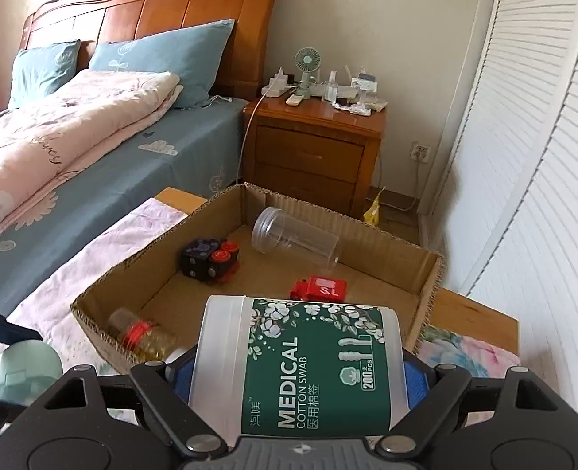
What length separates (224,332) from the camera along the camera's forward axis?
0.11 meters

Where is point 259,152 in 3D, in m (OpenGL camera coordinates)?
(-0.108, 0.300, -1.171)

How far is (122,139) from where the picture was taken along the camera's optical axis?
0.86 meters

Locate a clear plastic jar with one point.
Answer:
[293, 238]

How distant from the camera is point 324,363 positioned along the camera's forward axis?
106mm

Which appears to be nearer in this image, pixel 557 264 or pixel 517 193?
pixel 557 264

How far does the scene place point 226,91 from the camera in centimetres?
123.2

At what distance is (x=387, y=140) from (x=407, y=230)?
16.38 inches

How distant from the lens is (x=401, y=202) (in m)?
1.54

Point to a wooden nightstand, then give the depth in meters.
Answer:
[313, 149], 1.108 meters

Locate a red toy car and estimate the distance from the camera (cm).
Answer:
(320, 289), 30.6 cm

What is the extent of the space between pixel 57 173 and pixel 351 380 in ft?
2.81

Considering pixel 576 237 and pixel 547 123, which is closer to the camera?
pixel 576 237

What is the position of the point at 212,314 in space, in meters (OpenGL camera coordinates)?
(-0.029, -0.029, -0.119)

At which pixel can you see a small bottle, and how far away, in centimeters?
(141,333), 23.5 centimeters

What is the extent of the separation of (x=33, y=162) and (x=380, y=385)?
0.83 m

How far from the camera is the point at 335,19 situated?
45.18 inches

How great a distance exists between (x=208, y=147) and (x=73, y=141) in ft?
1.34

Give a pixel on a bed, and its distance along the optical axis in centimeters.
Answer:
(70, 145), 68.9 centimeters

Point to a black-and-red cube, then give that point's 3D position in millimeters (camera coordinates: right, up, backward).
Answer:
(211, 258), at (-77, -22, -326)

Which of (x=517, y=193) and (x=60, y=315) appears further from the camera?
(x=517, y=193)

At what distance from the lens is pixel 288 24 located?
1200mm

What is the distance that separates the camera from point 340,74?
127.8 cm
